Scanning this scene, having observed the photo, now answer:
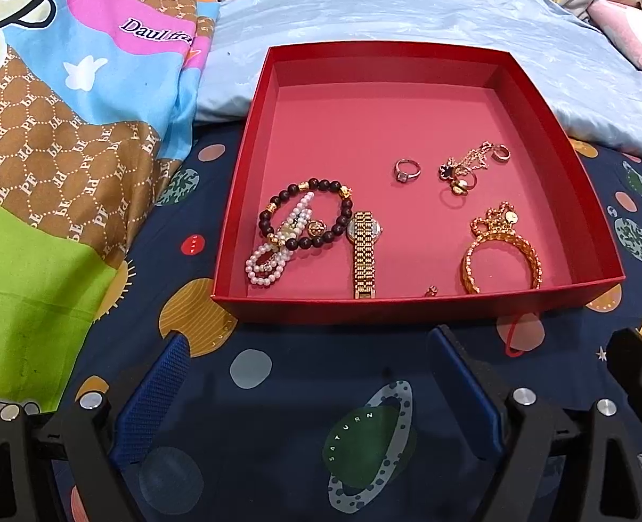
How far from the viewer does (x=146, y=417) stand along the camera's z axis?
0.245 feet

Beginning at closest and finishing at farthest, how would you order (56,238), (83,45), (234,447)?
(234,447), (56,238), (83,45)

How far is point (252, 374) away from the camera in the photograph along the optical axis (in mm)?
176

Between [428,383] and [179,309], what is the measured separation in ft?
0.519

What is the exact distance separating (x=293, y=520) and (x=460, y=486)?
0.085 m

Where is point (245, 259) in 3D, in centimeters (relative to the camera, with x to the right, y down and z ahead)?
(-4.7, -0.1, 20.1)

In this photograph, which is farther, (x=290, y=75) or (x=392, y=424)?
(x=290, y=75)

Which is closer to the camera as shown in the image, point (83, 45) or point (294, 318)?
point (294, 318)

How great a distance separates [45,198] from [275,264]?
0.654ft

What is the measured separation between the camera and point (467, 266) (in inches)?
7.63

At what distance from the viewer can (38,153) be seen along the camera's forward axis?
0.190 metres

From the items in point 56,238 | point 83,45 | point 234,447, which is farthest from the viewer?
point 83,45

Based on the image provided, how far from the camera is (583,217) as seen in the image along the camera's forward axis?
0.174 metres

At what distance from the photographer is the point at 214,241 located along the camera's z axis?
0.781 feet

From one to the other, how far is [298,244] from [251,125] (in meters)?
0.091

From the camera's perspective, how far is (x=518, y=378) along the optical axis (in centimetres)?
15.6

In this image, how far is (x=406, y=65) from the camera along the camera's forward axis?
26.7 cm

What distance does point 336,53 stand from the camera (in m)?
0.261

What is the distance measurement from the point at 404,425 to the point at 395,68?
0.297 metres

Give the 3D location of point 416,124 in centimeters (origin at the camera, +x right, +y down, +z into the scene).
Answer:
(8.4, -11.7, 25.9)

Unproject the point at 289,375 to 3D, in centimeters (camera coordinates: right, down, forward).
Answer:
(-1.7, 6.4, 17.4)

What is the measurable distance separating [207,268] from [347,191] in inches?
4.46

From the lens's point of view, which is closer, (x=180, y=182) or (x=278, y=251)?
(x=278, y=251)
